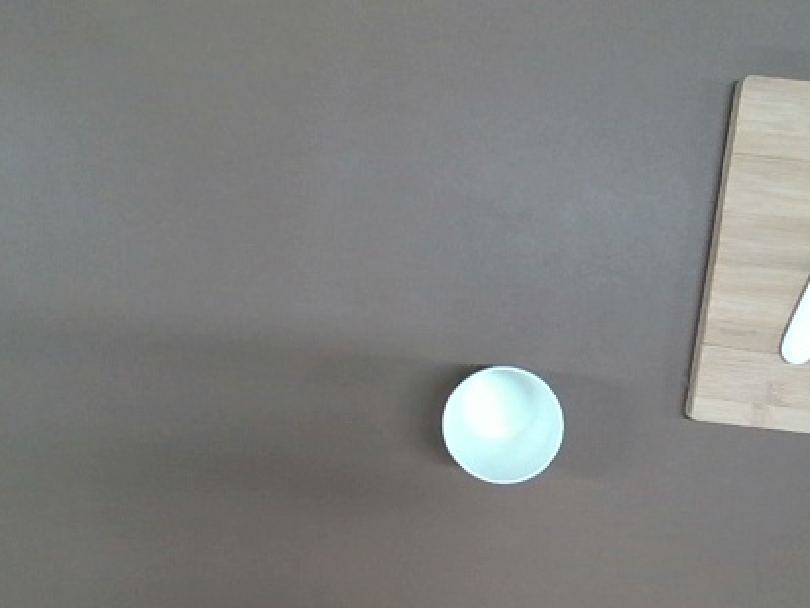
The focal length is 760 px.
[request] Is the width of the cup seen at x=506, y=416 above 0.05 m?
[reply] Yes.
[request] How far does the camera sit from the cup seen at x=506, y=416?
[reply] 55.0 cm.
